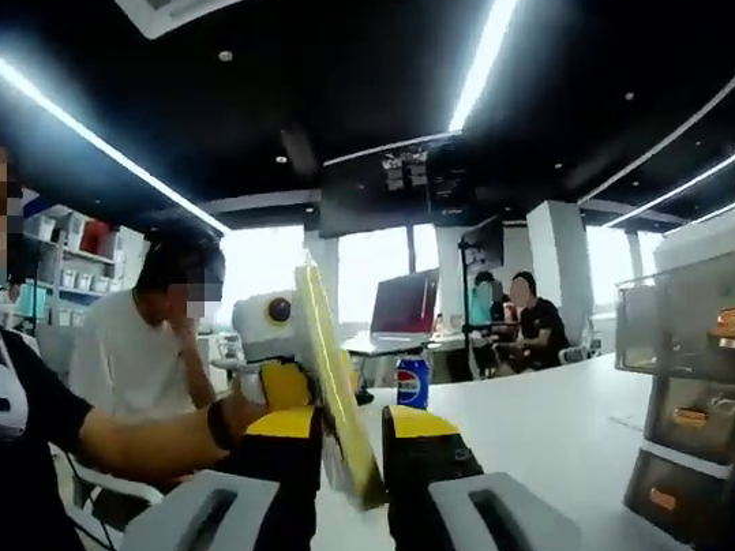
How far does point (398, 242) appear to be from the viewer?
456.3cm

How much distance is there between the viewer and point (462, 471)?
0.062 m

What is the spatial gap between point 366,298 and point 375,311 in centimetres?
327.0

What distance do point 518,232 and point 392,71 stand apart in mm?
3589

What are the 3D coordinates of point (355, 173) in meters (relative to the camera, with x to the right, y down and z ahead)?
(-0.046, -0.405, 1.099)

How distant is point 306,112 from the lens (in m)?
2.239

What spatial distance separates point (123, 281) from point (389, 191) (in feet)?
15.160

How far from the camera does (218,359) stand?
2.646 metres

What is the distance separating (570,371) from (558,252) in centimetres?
365.1

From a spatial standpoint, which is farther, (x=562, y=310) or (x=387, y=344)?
(x=562, y=310)

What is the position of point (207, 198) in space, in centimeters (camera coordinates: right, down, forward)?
(-225.9, -110.3, 354.8)

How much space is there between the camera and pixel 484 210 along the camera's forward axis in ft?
13.924

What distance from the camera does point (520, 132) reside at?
2416 millimetres

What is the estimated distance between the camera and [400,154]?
102.7cm

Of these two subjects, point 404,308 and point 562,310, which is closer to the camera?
point 404,308

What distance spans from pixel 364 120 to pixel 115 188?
3.365m

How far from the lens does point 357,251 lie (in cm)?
455.9

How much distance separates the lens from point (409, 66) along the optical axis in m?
1.765

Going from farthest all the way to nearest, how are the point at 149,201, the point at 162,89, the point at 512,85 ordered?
the point at 149,201
the point at 512,85
the point at 162,89

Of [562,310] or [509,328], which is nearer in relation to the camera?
[509,328]

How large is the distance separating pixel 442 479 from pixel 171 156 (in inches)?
137.00

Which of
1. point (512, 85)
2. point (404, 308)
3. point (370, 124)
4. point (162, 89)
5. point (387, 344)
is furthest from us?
point (370, 124)

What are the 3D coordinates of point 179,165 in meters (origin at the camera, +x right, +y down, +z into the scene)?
(-2.157, -1.277, 2.634)
